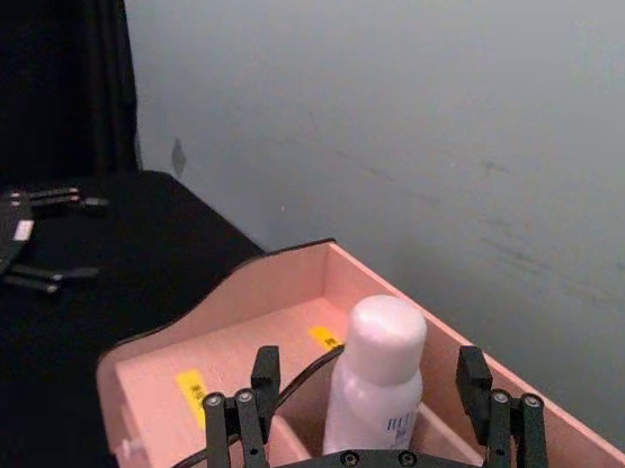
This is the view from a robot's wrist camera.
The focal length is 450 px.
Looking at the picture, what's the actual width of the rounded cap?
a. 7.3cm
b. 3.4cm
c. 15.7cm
b. 3.4cm
